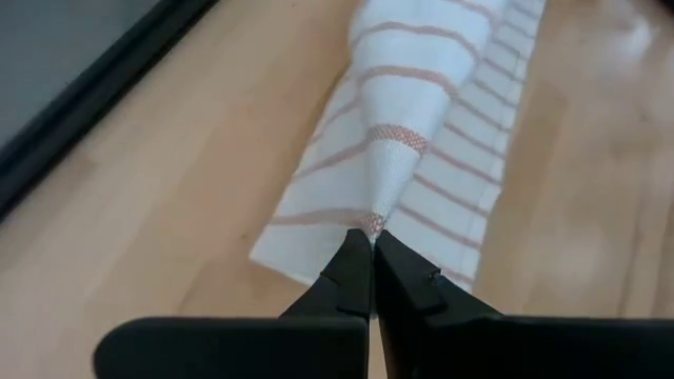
Prompt: Work out how far the spot at (204,164) is from the camera's viewpoint.
A. 47 centimeters
B. 170 centimeters
C. 25 centimeters
D. 90 centimeters
Response: C

Prompt: Between the spot at (91,244) and the spot at (612,53), how far is it?
A. 98 centimeters
B. 61 centimeters
Response: B

Prompt: How far is the spot at (144,241) from me, looking through this camera?
A. 13 centimeters
B. 8 centimeters
C. 23 centimeters
Response: C

Prompt: Which is nearer to us in this shot, the spot at (91,244) or the spot at (612,53)?
A. the spot at (612,53)
B. the spot at (91,244)
Response: B

Prompt: What's the length of the vector from the spot at (507,106) to the spot at (204,164)?
A. 94 centimeters
B. 31 centimeters
C. 65 centimeters
D. 45 centimeters
Response: B

Prompt: When you look at this photo, can you tell me which of the two, the spot at (561,50) or the spot at (549,246), is positioned farther away from the camera that took it?
A. the spot at (561,50)
B. the spot at (549,246)
Response: A

